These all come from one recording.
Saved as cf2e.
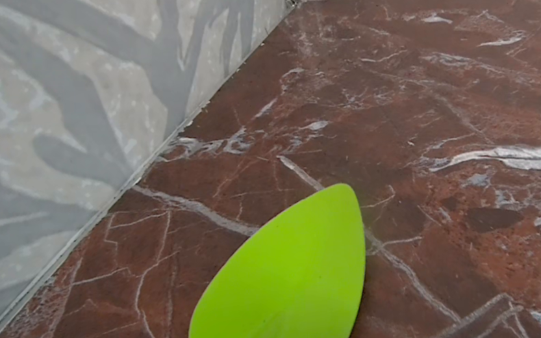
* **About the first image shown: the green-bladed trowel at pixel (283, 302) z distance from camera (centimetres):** 21.1
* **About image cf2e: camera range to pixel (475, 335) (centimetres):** 18.4
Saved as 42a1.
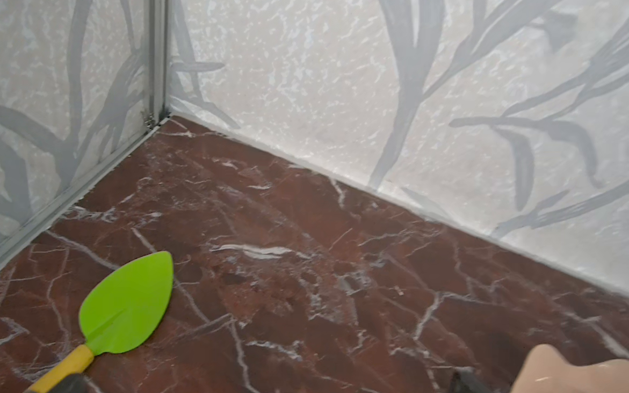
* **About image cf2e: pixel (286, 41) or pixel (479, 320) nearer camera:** pixel (479, 320)
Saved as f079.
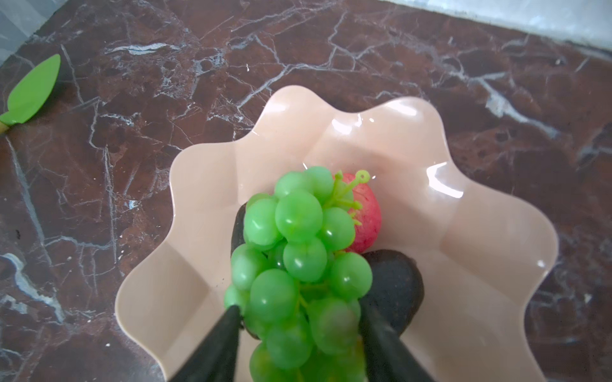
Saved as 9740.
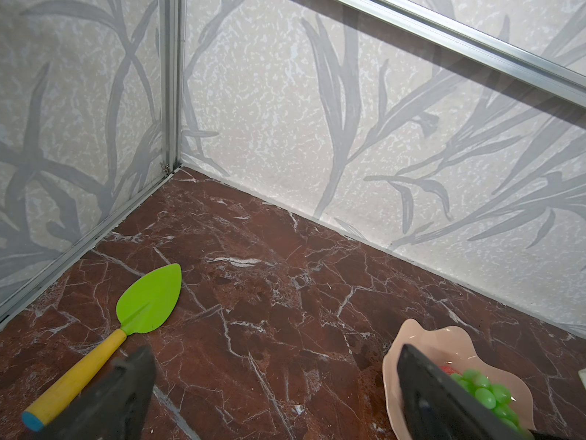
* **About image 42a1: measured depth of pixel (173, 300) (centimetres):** 35.3
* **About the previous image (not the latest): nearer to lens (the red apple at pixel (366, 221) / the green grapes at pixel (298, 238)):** green grapes
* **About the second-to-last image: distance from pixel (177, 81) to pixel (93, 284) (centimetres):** 23.7
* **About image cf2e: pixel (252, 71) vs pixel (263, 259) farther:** pixel (252, 71)
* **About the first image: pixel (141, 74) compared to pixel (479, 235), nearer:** pixel (479, 235)
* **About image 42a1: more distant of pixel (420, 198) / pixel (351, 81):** pixel (420, 198)
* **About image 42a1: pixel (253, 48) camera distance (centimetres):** 52.8
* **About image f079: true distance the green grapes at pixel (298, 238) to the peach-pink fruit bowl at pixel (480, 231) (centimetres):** 13.0
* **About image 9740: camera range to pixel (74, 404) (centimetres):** 6.2
